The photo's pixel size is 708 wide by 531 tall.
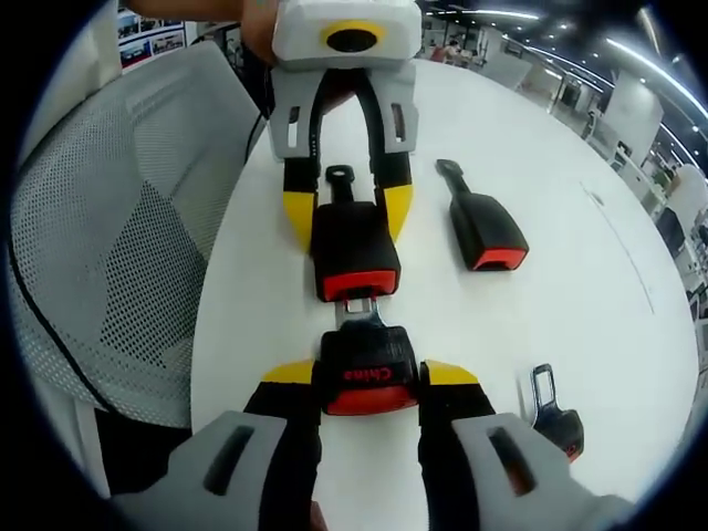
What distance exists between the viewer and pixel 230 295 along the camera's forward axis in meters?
0.15

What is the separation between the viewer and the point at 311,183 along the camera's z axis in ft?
0.47

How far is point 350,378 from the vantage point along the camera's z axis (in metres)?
0.10

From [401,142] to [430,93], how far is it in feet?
1.81

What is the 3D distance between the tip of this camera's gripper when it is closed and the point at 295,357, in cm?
4.4

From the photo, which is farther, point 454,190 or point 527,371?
point 454,190

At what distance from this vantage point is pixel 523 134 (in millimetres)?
407

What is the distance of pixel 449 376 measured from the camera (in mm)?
88

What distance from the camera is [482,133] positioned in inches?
14.10

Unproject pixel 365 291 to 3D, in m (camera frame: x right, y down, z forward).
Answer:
(0.003, 0.017, 0.144)

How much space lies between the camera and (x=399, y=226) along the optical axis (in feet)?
0.55

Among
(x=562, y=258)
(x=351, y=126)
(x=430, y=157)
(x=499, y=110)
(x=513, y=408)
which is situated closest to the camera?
(x=513, y=408)

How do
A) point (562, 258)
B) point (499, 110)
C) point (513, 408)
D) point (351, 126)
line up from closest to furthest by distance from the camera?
1. point (513, 408)
2. point (562, 258)
3. point (351, 126)
4. point (499, 110)

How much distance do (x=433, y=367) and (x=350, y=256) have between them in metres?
0.08

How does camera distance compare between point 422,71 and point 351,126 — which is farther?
point 422,71

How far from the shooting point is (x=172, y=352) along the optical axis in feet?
0.40

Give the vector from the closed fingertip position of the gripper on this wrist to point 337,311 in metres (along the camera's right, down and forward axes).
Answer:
(-0.019, -0.032, 0.022)

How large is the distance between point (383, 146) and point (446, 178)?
0.13 m

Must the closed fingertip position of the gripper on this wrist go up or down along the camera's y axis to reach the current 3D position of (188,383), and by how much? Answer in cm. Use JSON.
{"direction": "down", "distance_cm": 2.3}

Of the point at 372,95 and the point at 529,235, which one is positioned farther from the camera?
the point at 529,235

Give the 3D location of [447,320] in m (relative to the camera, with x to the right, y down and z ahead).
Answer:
(0.058, 0.038, 0.149)

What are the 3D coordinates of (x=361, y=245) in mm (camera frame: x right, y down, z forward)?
(0, -12, 144)

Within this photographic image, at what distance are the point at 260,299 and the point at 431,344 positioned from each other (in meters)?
0.12

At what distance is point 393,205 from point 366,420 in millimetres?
139

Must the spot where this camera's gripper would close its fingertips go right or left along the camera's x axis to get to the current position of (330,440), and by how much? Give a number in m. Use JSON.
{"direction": "left", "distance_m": 0.021}

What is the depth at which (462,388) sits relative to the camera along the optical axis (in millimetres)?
77

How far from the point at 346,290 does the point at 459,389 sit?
8.6cm
